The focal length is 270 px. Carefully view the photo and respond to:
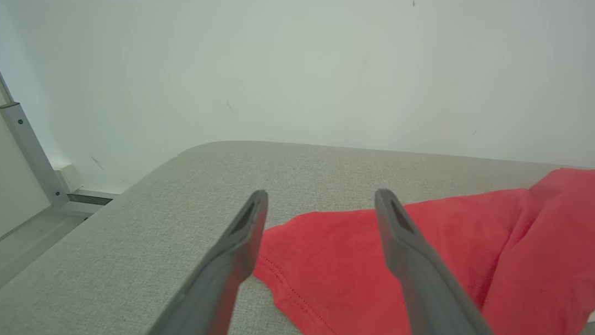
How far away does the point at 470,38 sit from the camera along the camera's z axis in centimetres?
52.0

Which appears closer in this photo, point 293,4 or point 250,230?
point 250,230

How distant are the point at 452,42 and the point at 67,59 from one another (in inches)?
37.13

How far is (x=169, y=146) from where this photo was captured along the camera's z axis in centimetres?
78.2

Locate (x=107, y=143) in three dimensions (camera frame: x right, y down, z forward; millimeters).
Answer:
(-565, -71, 822)

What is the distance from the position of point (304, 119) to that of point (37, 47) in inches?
29.31

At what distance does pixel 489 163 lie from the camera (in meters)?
0.414

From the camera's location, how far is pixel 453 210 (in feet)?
0.847

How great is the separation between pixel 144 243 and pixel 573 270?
39.7cm

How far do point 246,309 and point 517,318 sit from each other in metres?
0.198

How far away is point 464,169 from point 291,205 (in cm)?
27.9

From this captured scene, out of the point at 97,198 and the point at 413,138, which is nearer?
the point at 413,138

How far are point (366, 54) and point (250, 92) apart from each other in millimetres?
283

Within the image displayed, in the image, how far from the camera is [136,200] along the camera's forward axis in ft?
1.186

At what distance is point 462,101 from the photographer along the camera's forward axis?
568mm

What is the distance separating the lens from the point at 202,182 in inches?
15.21

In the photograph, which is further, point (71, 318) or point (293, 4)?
point (293, 4)

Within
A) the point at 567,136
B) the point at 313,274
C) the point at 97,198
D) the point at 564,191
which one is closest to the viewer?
the point at 313,274

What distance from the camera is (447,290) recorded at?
63 mm

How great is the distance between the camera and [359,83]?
1.982 ft

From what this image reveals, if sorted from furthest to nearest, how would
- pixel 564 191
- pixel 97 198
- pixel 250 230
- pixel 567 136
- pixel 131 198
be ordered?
1. pixel 97 198
2. pixel 567 136
3. pixel 131 198
4. pixel 564 191
5. pixel 250 230

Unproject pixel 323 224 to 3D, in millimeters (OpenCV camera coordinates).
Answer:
(23, 51, 231)

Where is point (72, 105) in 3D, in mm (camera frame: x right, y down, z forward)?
(-642, -177, 791)
